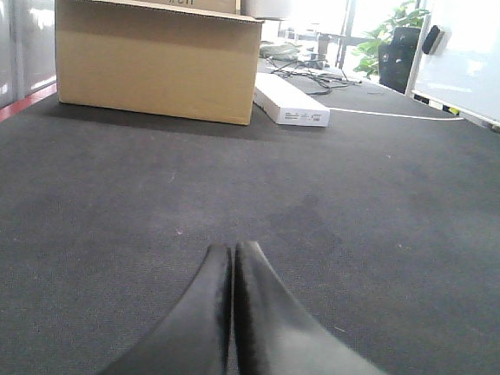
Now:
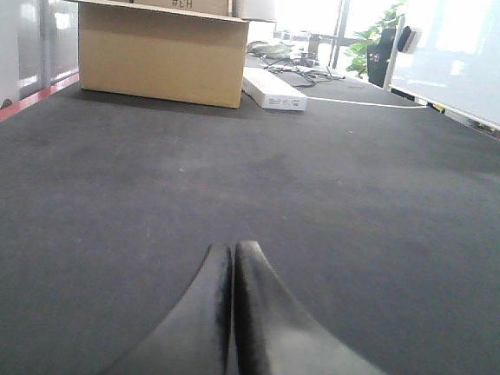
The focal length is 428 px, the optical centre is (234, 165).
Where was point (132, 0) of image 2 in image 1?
out of view
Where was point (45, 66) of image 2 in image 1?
[17, 74]
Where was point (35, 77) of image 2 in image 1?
[5, 87]
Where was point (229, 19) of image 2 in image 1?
[239, 18]
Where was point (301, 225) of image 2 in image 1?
[367, 343]
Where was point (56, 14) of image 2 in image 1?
[32, 10]
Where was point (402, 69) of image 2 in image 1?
[428, 73]
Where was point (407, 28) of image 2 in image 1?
[435, 27]
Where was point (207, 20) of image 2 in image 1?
[213, 19]
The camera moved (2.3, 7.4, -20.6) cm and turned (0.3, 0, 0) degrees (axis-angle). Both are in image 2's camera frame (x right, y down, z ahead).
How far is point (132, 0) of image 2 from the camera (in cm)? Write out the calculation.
In image 1: out of view, so can't triangulate
Depth ~ 117.8 cm
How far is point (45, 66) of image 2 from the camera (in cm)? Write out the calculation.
In image 1: (17, 74)
Lens distortion: small
Without the rotation = (17, 74) rotated by (-0.3, 0, 0) degrees = (17, 76)
Shift in x = 17 - 45 = -28 px
Pixels from centre = 17 - 234 = -217 px
Depth = (focal length * move right - pixels from centre * move ahead) / shift = (428 * 2.3 - (-217) * (-20.6)) / (-28) = (984.4 - 4470.2) / (-28) = -3485.8 / (-28) = 124.5 cm
